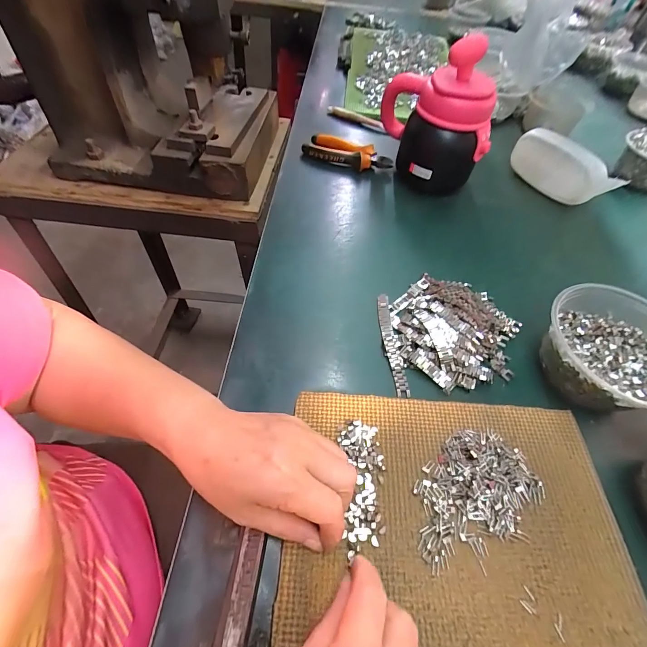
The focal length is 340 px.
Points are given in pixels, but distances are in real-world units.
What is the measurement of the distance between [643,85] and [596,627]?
3.296 feet

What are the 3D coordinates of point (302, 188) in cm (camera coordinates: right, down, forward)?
(-3.3, -21.0, 52.3)

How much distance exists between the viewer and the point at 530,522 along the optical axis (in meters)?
0.27

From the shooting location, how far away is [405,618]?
18.6 cm

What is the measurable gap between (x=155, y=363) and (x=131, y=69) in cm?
41.6

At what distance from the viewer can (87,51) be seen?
16.63 inches

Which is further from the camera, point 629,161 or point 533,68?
point 533,68

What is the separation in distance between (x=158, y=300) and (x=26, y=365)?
1454mm

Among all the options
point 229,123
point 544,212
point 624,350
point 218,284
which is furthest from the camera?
point 218,284

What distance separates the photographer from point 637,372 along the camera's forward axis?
1.097 feet

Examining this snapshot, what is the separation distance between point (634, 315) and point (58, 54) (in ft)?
2.47

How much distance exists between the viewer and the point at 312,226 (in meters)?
0.47

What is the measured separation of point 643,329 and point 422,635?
0.35 m

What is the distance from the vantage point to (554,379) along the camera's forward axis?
0.34 m

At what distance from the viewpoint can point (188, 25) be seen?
16.06 inches

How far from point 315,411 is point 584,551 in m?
0.23

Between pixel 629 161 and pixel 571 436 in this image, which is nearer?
pixel 571 436

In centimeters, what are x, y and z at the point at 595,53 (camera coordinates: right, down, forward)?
(64.9, -64.5, 80.7)

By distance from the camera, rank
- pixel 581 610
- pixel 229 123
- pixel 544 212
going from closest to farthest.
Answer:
pixel 581 610 < pixel 229 123 < pixel 544 212

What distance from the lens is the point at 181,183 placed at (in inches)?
18.99

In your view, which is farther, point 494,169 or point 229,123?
point 494,169

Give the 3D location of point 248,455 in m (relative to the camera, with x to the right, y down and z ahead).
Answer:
(-0.049, 0.085, 0.218)

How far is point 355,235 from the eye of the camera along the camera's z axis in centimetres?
47.2
